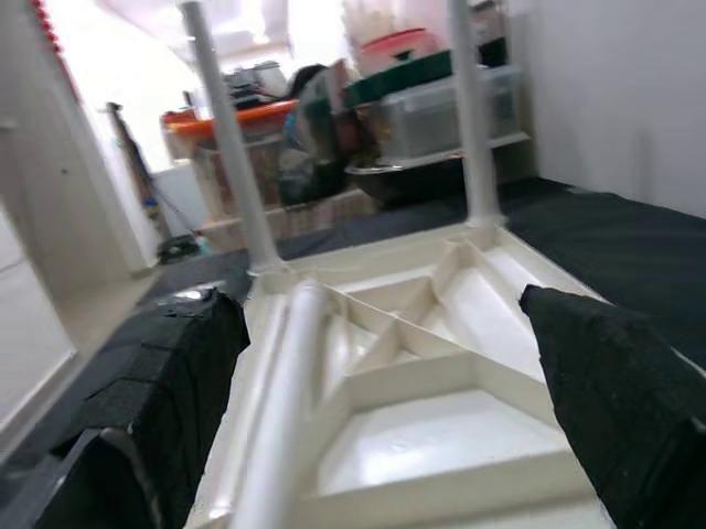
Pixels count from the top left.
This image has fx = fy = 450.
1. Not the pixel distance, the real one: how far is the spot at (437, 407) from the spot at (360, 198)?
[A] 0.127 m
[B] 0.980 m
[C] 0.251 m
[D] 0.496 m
[B]
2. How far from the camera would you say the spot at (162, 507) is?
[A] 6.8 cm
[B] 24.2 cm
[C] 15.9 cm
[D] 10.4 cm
[A]
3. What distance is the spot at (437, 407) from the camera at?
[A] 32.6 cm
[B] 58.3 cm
[A]
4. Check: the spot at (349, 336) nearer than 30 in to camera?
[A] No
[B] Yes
[B]
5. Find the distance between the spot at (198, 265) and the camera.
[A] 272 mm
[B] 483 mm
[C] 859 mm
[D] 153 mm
[C]
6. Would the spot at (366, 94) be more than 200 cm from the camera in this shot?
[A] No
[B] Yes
[A]
